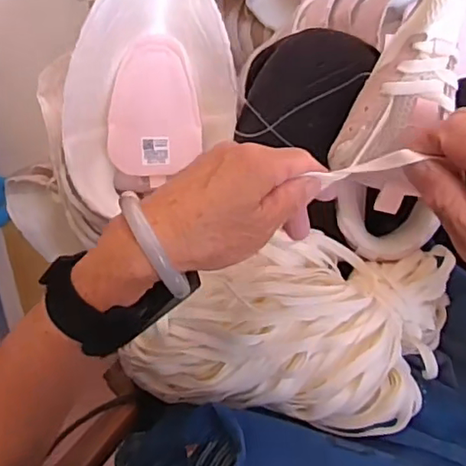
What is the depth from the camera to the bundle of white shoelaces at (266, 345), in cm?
41.6
